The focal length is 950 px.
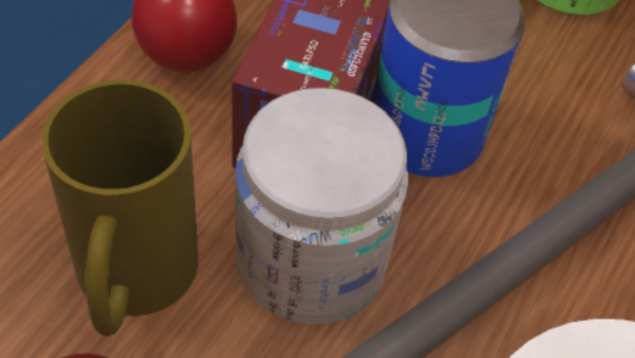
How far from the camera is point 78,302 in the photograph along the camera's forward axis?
1.688 feet

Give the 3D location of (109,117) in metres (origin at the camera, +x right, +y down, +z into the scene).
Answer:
(-0.105, -0.031, 0.477)

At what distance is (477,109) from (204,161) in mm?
167

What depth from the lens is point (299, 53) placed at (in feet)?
1.734

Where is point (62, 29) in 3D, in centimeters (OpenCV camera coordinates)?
(-40.4, -23.7, 149.3)

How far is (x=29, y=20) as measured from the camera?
59.03 inches

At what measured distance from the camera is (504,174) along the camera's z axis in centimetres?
58.8

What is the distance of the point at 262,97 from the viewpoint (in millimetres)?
515

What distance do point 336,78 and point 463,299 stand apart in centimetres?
13.8

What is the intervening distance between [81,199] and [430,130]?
210 mm

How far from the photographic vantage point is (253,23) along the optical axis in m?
0.651

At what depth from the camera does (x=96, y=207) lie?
0.430 metres

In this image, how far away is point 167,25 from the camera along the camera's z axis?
57.0cm

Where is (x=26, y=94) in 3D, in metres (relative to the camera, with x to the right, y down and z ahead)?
(-0.436, -0.127, 1.409)

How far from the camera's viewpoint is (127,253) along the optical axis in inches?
18.15
